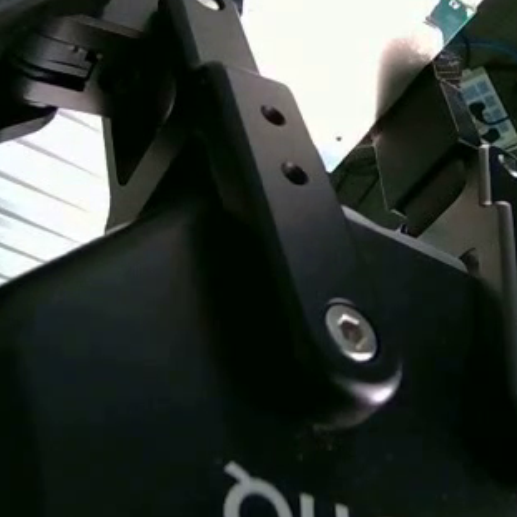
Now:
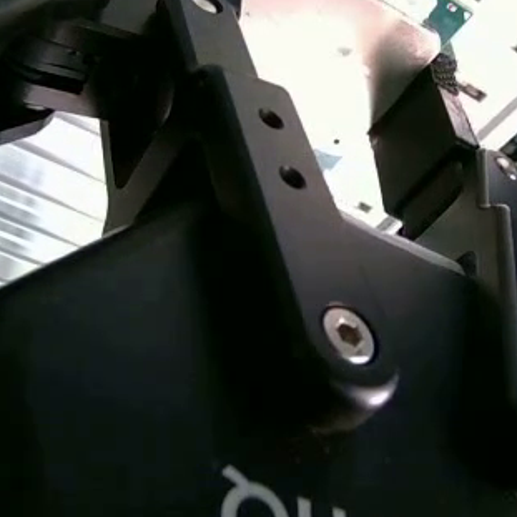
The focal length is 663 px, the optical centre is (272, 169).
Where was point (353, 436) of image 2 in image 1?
on the gripper
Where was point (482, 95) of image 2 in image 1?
hidden
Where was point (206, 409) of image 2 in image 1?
on the gripper
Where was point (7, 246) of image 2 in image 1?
out of view
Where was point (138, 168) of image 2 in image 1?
on the gripper
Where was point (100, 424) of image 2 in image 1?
on the gripper
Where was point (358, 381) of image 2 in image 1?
on the gripper
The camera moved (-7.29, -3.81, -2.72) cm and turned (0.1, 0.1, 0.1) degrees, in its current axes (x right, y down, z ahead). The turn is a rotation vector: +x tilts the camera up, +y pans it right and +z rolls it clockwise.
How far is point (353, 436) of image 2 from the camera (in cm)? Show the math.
Same point in image 1: it moves with the camera, so can't triangulate
Depth by eye ≈ 6.9 cm
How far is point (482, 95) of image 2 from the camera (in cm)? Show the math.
Same point in image 1: hidden, so can't triangulate
Depth by eye ≈ 42.0 cm
